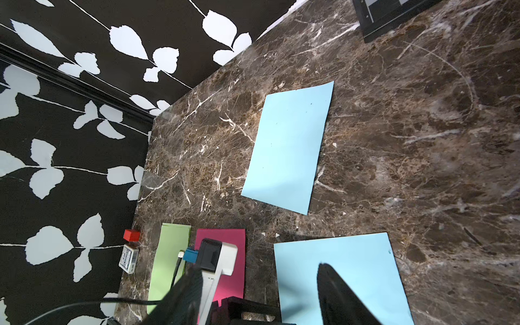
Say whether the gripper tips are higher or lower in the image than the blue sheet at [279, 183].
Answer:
lower
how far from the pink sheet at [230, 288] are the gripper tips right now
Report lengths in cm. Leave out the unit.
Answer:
28.8
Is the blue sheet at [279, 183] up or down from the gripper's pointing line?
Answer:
down
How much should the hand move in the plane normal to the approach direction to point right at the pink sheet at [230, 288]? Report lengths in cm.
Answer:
5.1 left, 24.5 down
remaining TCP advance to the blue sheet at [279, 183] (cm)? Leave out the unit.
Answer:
21.6
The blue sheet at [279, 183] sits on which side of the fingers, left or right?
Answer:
right
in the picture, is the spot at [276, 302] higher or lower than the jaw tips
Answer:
lower
